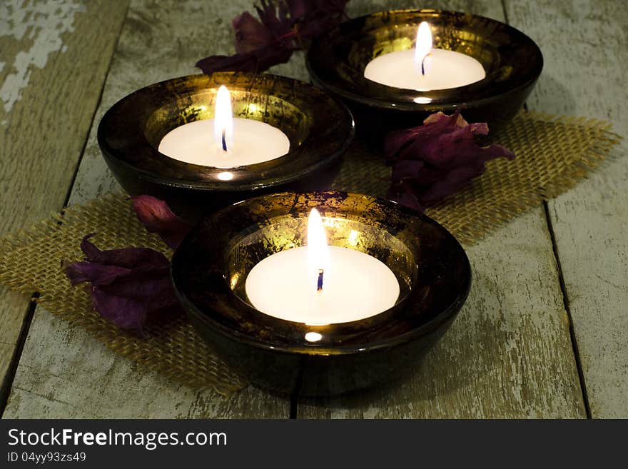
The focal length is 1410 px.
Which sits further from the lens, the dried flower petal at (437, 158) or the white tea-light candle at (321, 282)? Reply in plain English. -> the dried flower petal
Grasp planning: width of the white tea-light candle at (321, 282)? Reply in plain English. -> Just about 3.8 centimetres.
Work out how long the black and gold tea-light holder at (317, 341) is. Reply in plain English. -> I'd say 7.1 centimetres.
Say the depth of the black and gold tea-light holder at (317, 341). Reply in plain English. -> Maybe 32.2 centimetres.
